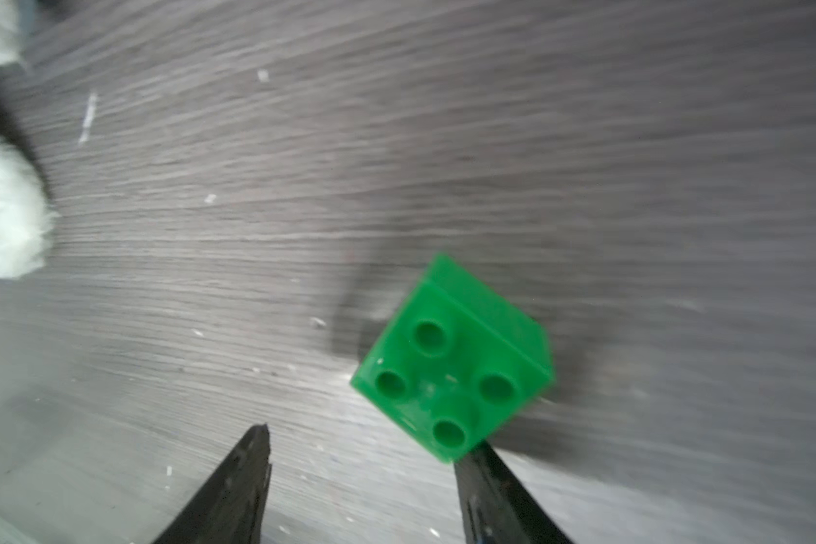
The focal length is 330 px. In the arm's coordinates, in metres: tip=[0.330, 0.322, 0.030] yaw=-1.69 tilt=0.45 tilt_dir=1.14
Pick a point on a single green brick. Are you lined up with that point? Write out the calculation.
Single green brick: pixel (454, 365)
Where the gripper would land: (390, 403)
Offset right in the image ≈ 0.021 m
Offset up in the image ≈ 0.035 m
Image right, in the arm's axes = (cos(yaw), sin(yaw)) = (cos(-1.69), sin(-1.69)) = (-0.119, -0.993)
Image up, in the arm's axes = (-sin(yaw), cos(yaw)) = (0.993, -0.119)
Move = offset right × image right + offset up × image up = 0.021 × (-0.119, -0.993) + 0.035 × (0.993, -0.119) = (0.032, -0.025) m
Target = tip + move = (0.330, 0.322) + (0.032, -0.025) = (0.362, 0.297) m
Length of the move = √(0.032² + (-0.025)²) = 0.041 m
Lined up (within 0.02 m)? 0.041 ≥ 0.02, so no
